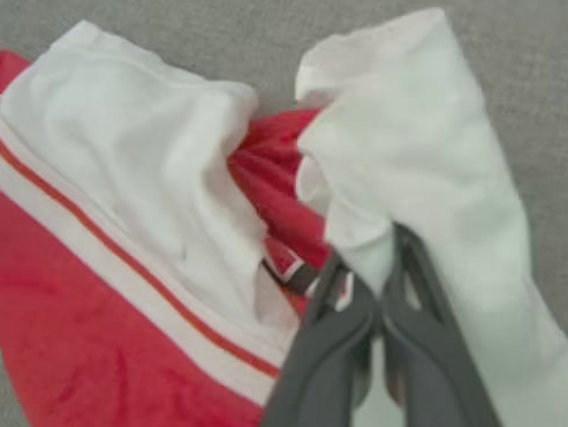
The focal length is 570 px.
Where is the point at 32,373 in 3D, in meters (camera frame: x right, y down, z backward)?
(-0.077, 0.049, -0.186)

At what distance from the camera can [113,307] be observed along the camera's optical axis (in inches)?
7.34

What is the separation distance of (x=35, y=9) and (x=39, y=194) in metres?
0.13

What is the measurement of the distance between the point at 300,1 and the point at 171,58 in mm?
59

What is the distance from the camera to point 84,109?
192 mm

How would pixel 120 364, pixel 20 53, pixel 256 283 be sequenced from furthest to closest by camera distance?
pixel 20 53, pixel 120 364, pixel 256 283

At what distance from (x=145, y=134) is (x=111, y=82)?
0.03 metres

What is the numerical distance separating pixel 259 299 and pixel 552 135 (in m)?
0.11

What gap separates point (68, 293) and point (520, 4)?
0.638 feet

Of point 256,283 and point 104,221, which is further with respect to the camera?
point 104,221

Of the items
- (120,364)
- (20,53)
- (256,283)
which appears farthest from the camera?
(20,53)

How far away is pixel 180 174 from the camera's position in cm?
17.2

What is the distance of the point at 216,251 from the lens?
0.542 ft

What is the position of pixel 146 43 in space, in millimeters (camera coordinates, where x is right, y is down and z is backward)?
(-58, -73, -251)

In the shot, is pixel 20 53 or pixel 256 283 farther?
pixel 20 53

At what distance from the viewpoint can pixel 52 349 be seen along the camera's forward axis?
0.19m

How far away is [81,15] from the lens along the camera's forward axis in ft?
0.88

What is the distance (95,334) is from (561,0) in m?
0.21

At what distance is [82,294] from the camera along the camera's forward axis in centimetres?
19.1

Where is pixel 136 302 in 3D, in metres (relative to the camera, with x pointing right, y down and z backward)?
(-0.045, 0.027, -0.182)

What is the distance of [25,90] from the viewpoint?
0.670 ft

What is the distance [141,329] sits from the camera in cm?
18.1
